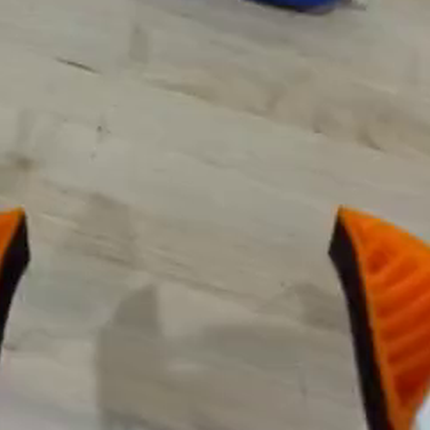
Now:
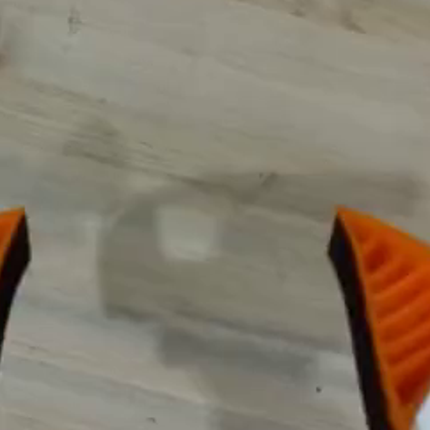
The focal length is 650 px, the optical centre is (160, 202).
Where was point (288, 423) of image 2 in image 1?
out of view
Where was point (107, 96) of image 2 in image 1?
[130, 202]
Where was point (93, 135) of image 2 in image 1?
[114, 239]
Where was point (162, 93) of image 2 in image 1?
[184, 200]
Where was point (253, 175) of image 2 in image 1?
[273, 284]
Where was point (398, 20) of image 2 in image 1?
[414, 140]
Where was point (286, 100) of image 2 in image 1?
[307, 211]
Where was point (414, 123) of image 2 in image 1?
out of view
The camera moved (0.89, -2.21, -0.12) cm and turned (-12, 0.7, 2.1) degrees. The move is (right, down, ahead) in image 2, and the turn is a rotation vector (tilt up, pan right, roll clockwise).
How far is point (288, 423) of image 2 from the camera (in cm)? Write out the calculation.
In image 1: out of view, so can't triangulate
Depth ≈ 46.8 cm
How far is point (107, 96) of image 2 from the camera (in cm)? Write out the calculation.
In image 1: (130, 202)
Lens distortion: small
Without the rotation = (130, 202) rotated by (12, -0.7, -2.1) degrees = (119, 65)
Disparity in y = 65 - 96 = -31 px
Pixels from centre = 65 - 202 = -137 px
Depth = (focal length × move down - pixels from centre × move ahead) / disparity = (650 × (-2.21) - (-137) × (-0.12)) / (-31) = (-1436.5 - 16.44) / (-31) = -1452.94 / (-31) = 46.9 cm
